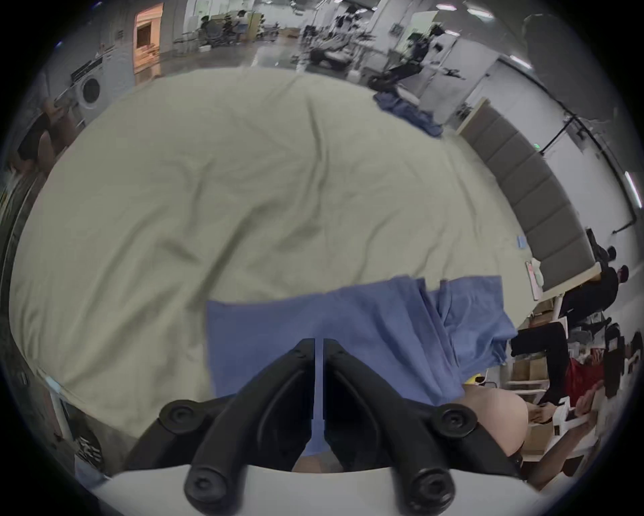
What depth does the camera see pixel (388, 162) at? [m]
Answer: Estimated at 0.361m.
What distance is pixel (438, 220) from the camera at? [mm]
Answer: About 326mm.
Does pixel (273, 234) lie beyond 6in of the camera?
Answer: yes
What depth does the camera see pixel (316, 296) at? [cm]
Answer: 19.4cm or so.
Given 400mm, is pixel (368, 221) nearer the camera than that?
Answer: yes
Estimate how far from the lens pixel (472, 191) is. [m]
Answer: Pixel (472, 191) sits about 0.481m away.
